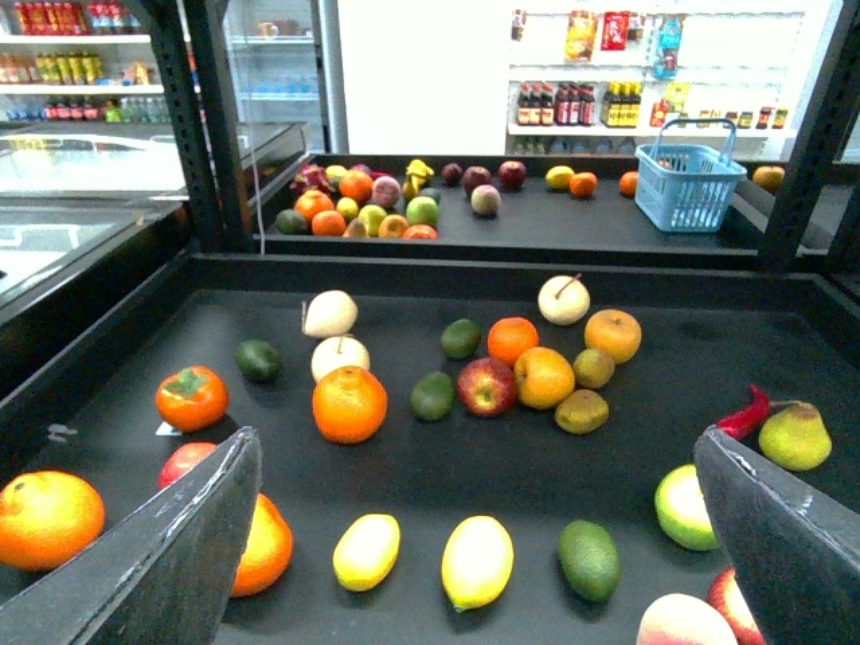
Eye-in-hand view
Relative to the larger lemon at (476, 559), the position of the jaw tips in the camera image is higher.
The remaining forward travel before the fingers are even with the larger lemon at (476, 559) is 245 millimeters.
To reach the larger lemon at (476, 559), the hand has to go right.
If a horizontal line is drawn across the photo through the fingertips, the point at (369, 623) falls below it.
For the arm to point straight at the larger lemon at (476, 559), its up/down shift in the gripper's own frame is 363 millimeters down.
